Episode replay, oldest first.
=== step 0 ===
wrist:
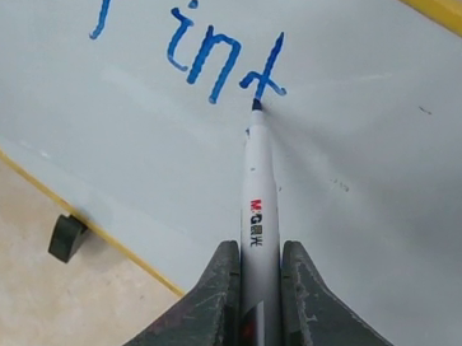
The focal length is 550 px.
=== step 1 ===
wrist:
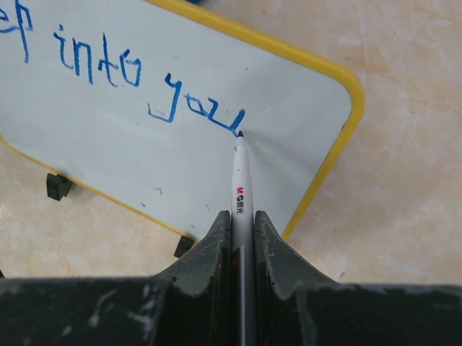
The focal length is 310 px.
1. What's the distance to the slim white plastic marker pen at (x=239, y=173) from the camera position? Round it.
around 0.15 m
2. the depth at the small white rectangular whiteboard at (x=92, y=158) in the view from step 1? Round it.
around 0.28 m
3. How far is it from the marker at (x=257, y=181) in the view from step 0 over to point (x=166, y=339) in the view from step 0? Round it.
around 0.08 m
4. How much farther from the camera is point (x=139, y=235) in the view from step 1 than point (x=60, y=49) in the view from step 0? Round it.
0.11 m
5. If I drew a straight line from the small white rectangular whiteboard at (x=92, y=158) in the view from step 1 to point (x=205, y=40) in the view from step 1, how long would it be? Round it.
around 0.17 m
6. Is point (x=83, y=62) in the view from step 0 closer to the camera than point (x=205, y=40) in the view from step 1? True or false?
false
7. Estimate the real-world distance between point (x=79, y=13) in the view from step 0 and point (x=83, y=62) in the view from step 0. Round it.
around 0.02 m
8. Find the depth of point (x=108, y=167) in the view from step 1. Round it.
around 0.28 m
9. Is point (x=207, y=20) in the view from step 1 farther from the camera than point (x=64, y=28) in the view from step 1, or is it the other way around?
point (x=64, y=28) in the view from step 1
